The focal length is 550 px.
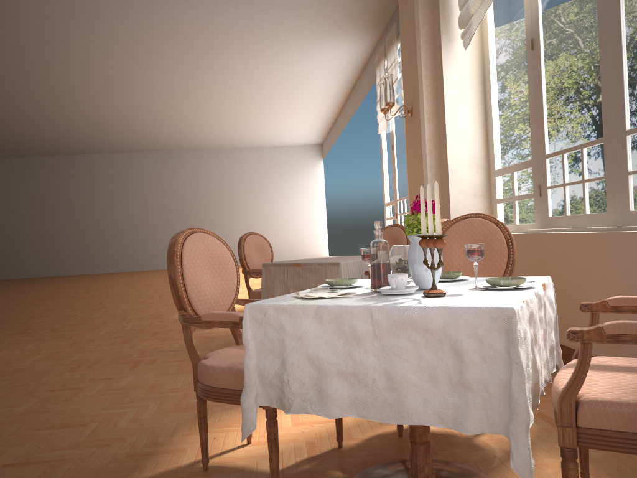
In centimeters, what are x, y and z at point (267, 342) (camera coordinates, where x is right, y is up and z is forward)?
(-15, -28, 161)

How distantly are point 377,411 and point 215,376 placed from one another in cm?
70

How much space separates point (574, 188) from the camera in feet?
11.0

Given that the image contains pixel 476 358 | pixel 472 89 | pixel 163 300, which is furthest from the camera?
pixel 163 300

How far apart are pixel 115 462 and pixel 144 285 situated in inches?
391

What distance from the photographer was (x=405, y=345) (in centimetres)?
140

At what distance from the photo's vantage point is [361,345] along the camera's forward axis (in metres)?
1.47

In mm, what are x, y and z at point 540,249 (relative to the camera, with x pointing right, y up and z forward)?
(1408, -26, 3502)

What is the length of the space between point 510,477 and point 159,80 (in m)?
10.2

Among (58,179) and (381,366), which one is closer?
(381,366)

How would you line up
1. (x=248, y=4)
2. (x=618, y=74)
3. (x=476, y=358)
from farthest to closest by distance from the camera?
(x=248, y=4) > (x=618, y=74) > (x=476, y=358)

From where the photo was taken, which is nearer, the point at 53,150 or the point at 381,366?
the point at 381,366

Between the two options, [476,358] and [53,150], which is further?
[53,150]

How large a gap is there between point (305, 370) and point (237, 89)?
1077cm

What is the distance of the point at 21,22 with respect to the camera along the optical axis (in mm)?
7544

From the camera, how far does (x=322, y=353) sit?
4.97 feet

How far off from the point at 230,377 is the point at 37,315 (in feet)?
21.9

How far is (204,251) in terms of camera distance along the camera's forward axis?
2219 millimetres

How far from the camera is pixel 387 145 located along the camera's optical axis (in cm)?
848

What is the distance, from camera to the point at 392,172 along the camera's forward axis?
817 cm

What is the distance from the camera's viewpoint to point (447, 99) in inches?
180

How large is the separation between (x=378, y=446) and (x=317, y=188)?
1711 centimetres

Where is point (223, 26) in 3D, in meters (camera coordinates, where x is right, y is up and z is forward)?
(-1.39, 3.21, 8.09)
